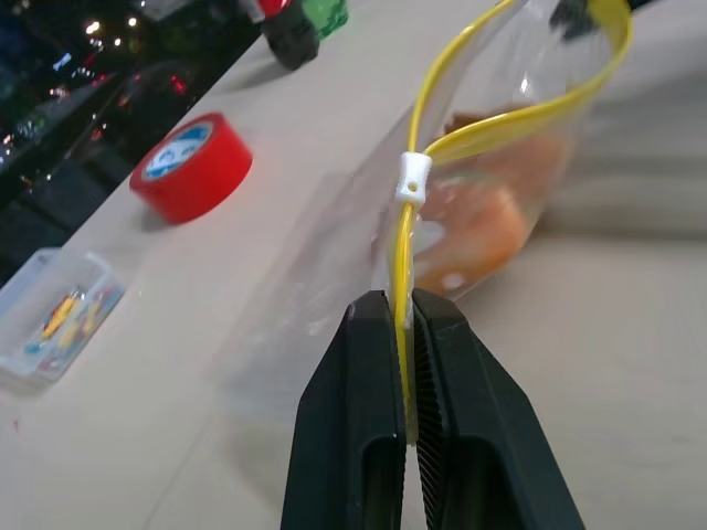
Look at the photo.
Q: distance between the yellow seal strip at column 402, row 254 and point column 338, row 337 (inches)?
0.9 inches
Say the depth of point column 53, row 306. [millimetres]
386 millimetres
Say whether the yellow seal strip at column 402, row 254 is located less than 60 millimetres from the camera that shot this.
no
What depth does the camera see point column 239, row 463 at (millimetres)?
202 millimetres
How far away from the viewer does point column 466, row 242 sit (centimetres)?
15.7 centimetres
